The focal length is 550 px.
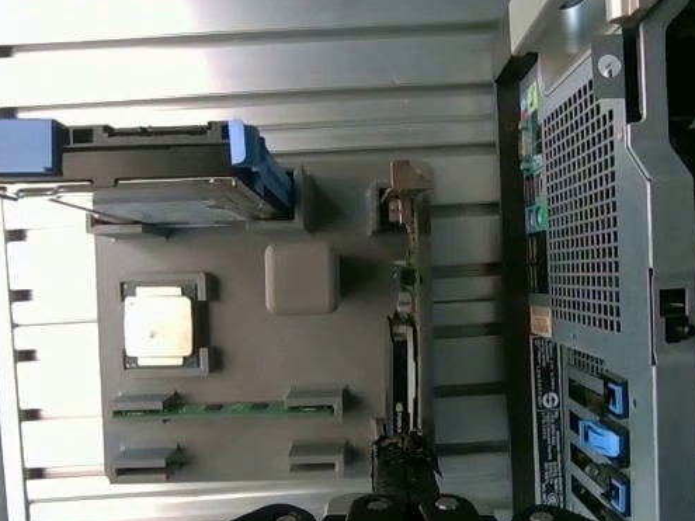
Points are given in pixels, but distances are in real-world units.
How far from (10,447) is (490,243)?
0.349m

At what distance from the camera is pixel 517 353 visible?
1.141 ft

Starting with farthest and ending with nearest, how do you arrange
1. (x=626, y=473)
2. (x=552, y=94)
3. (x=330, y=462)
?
(x=330, y=462) → (x=552, y=94) → (x=626, y=473)

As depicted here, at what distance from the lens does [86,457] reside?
0.371 m

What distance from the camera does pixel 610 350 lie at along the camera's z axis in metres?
0.230

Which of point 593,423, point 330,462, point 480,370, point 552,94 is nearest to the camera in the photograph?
point 593,423

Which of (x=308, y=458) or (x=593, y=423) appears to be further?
(x=308, y=458)

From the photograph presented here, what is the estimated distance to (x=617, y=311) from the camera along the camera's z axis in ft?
0.735

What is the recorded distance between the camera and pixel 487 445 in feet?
1.175

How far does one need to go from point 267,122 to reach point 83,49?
5.16 inches

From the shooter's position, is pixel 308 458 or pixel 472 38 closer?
pixel 308 458

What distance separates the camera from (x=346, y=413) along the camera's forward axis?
360 millimetres

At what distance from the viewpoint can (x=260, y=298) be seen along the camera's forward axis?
0.363 metres

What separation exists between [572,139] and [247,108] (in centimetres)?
20.9

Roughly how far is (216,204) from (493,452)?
240mm

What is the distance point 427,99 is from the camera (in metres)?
0.369

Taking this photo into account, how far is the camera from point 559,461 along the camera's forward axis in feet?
1.109

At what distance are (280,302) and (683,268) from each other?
0.499 feet

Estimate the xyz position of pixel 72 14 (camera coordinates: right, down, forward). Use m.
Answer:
(-0.181, -0.161, 0.382)

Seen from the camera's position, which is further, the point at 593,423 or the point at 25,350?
the point at 25,350

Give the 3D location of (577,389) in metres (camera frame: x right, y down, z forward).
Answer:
(0.136, 0.076, 0.316)

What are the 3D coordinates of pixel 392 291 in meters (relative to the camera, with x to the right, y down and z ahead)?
(0.030, 0.021, 0.362)

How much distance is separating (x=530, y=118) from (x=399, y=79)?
0.091m
